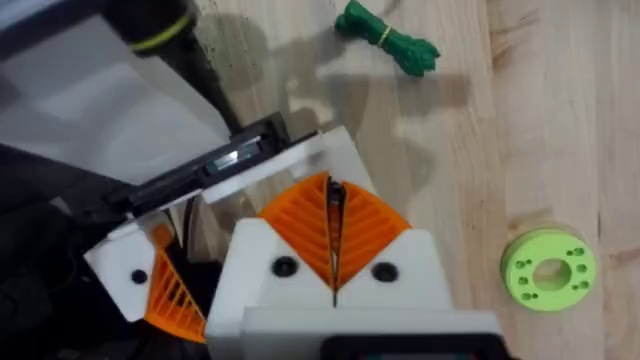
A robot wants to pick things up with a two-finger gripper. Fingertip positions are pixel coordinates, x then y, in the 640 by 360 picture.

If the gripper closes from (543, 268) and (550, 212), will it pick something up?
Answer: Yes

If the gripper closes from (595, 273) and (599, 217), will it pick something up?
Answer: No

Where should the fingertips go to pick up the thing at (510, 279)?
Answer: [[544, 263], [567, 309]]

